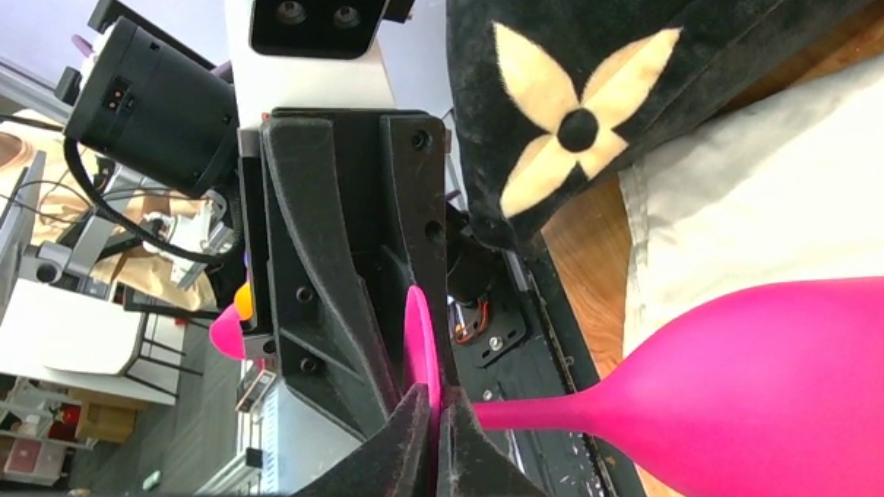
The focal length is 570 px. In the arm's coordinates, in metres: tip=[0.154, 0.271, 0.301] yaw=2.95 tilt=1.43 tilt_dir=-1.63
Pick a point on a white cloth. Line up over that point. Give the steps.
White cloth: at (810, 183)
Spot straight below the gripper: (509, 426)
Offset right in the image ≈ 0.075 m
Offset up in the image ≈ 0.216 m
Image right, in the arm's axes = (cos(yaw), sin(yaw)) = (cos(2.95), sin(2.95)) = (-0.982, 0.190)
Image up, in the arm's axes = (-sin(yaw), cos(yaw)) = (-0.190, -0.982)
Move = offset right * image right + offset up * image up = 0.075 * (-0.982, 0.190) + 0.216 * (-0.190, -0.982) = (-0.115, -0.198) m
Goal = tip + move = (0.154, 0.271) + (-0.115, -0.198) = (0.039, 0.073) m
Distance to move = sqrt((-0.115)^2 + (-0.198)^2) = 0.229 m
Already lined up (within 0.02 m)? 0.229 >= 0.02, so no
